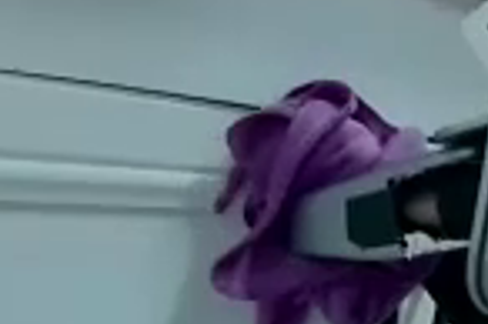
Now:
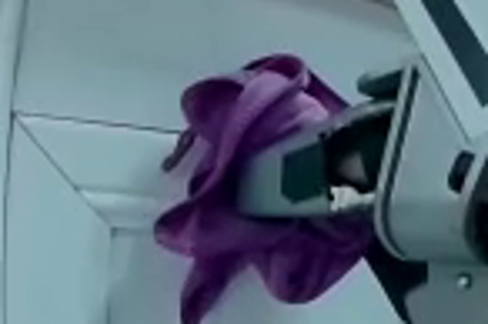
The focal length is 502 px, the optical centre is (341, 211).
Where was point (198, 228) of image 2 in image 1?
moved
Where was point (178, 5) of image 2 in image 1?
out of view
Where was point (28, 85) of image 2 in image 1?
out of view
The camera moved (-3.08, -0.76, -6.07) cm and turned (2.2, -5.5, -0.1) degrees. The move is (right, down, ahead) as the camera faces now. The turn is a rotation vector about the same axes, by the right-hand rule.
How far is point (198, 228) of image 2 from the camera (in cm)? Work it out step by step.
Same point in image 1: it moved, so can't triangulate
Depth by eye: about 21.9 cm
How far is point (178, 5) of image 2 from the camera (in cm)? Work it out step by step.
Same point in image 1: out of view, so can't triangulate
Depth by eye: about 22.3 cm
